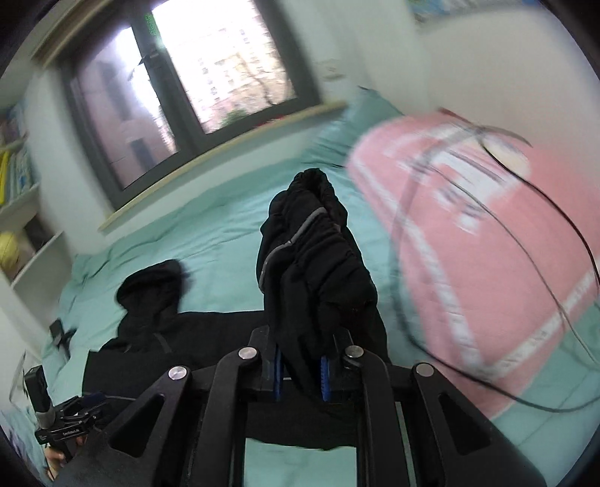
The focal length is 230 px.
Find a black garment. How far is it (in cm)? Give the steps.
Position in the image: (317, 286)
Edges: (264, 300), (363, 263)
Size in pixels = sqrt((363 - 264)^2 + (300 - 263)^2) = 106 px
Physical size: about 4.7 cm
Distance = focal length * physical size / size in pixels = 230 * 4.7 / 106 = 10.2 cm
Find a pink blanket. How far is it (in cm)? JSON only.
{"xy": [490, 317], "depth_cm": 17.4}
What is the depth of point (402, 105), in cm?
59.5
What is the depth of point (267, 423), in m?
0.224
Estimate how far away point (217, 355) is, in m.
0.328
